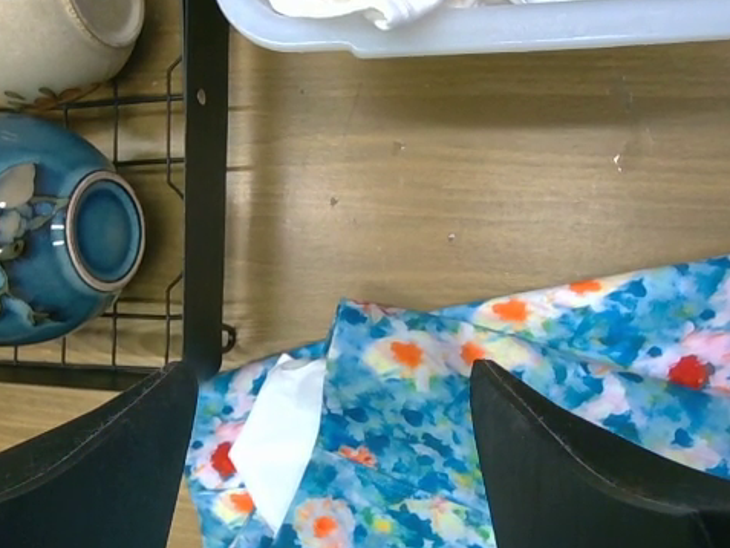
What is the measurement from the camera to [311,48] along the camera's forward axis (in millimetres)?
246

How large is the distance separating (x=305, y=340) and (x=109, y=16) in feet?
0.665

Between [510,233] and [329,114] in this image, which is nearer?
[510,233]

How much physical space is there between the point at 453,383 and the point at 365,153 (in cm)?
13.9

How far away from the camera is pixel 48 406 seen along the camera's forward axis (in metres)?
0.397

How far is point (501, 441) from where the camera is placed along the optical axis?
0.115 metres

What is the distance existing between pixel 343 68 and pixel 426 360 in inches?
6.85

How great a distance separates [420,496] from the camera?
325mm

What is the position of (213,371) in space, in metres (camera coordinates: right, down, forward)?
(-0.086, 0.055, 0.337)

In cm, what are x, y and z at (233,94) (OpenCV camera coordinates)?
(-8.0, -10.9, 36.6)

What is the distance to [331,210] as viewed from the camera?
353mm

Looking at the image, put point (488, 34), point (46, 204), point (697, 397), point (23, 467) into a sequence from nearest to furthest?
point (23, 467) → point (488, 34) → point (46, 204) → point (697, 397)

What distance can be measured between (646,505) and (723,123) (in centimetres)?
30.6

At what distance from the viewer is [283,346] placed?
360 millimetres

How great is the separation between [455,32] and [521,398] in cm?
16.6

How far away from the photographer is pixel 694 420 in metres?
0.293

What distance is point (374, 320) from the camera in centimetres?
31.9

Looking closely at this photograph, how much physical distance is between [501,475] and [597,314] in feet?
0.707

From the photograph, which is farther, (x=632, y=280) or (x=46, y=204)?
(x=632, y=280)

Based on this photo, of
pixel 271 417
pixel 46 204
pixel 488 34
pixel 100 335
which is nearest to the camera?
pixel 488 34

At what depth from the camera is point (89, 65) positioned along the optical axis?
308mm

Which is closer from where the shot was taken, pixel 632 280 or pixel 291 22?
pixel 291 22

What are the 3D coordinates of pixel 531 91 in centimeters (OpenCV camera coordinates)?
(9.0, -9.8, 32.8)
